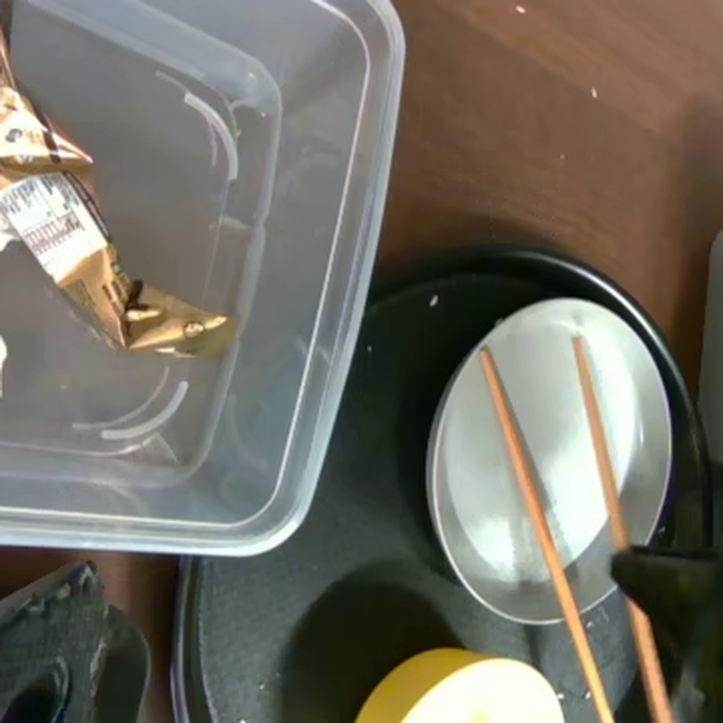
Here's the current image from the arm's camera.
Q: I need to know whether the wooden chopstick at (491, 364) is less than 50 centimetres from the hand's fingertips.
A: Yes.
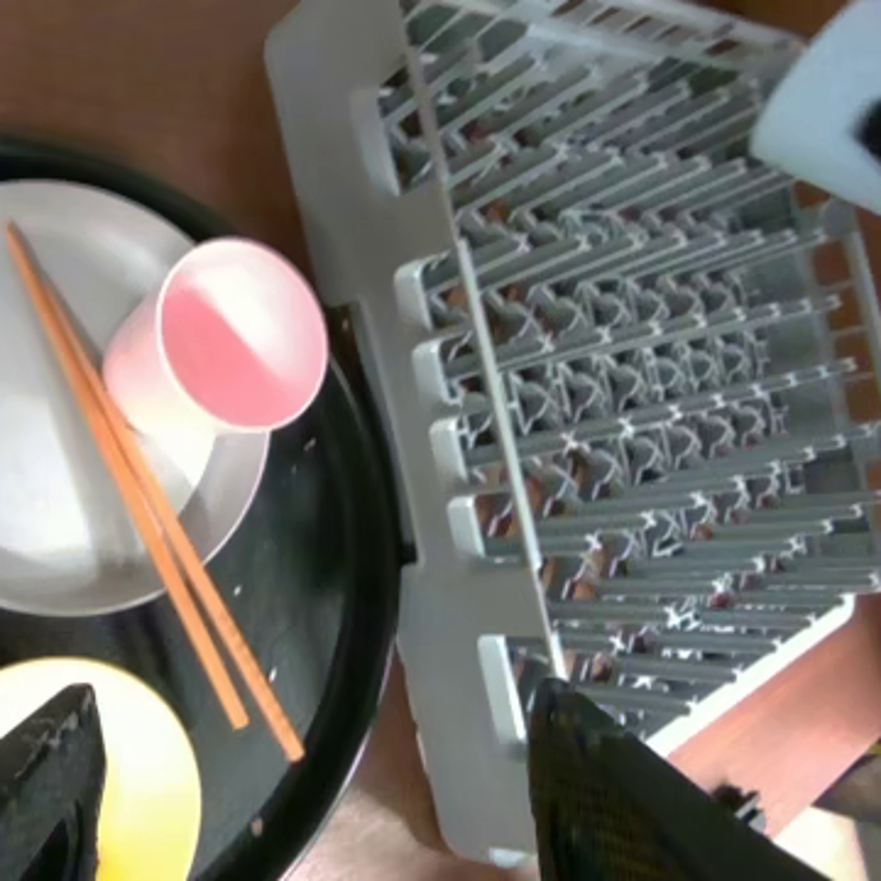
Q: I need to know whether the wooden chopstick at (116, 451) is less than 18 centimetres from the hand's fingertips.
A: No.
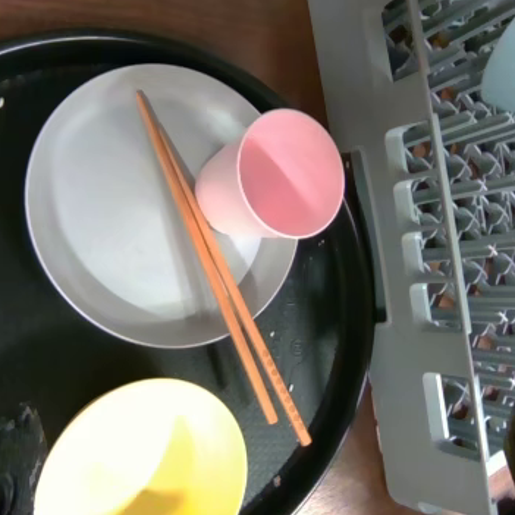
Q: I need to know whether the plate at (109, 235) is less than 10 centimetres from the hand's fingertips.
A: No.
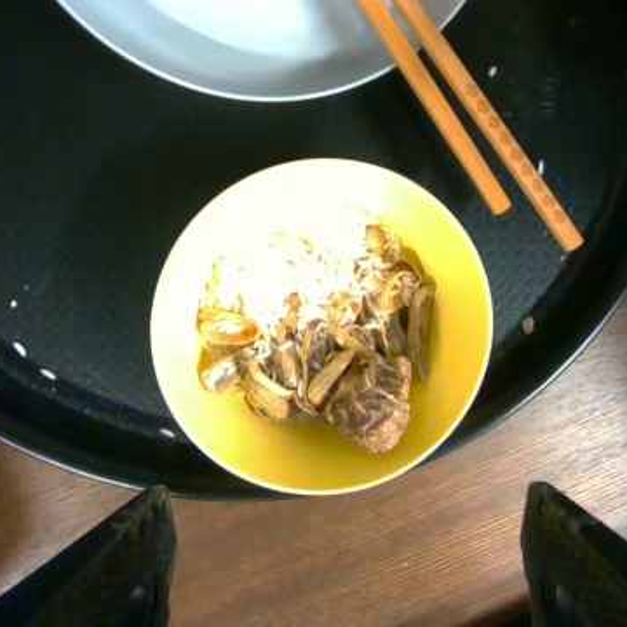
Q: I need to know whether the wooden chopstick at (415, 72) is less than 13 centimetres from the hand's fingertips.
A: No.
